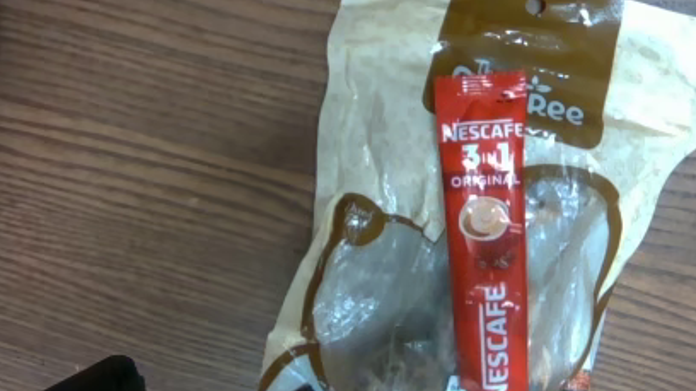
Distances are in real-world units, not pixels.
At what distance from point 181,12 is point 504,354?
192mm

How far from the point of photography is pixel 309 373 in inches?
9.28

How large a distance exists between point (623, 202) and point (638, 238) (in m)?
0.023

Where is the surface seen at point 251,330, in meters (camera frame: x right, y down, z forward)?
(-0.043, 0.062, 0.264)

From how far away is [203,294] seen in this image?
26.5cm

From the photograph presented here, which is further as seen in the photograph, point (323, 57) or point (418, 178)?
point (323, 57)

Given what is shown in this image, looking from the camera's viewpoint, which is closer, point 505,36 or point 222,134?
point 505,36

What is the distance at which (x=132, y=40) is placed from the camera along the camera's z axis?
0.827 ft

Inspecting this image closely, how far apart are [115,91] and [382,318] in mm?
152

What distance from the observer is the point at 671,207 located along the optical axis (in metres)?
0.220

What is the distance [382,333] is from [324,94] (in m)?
0.103

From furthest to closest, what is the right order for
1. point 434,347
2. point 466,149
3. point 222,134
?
point 222,134
point 434,347
point 466,149

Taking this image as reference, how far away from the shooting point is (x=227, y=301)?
10.38 inches

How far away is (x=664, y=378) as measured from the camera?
232mm

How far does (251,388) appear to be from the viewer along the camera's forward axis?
10.60 inches

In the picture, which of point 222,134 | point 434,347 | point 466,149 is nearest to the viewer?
point 466,149

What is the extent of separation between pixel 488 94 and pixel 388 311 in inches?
3.77

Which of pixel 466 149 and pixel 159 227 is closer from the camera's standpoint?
pixel 466 149

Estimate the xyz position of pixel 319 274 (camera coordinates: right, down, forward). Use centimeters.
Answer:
(-1.1, 3.2, 23.3)

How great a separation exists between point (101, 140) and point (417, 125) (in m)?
0.144

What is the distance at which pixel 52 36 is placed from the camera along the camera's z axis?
0.258 metres

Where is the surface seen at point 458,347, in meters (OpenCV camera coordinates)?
(0.043, 0.059, 0.211)

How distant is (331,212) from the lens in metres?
0.234
